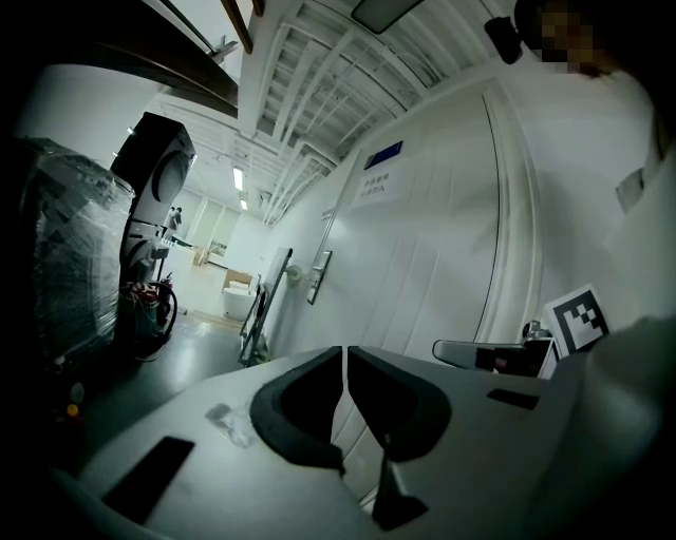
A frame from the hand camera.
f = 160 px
the lock plate at pixel [319, 276] depth from viewpoint: 89.3 cm
depth of the surface at [365, 195]: 81.8 cm
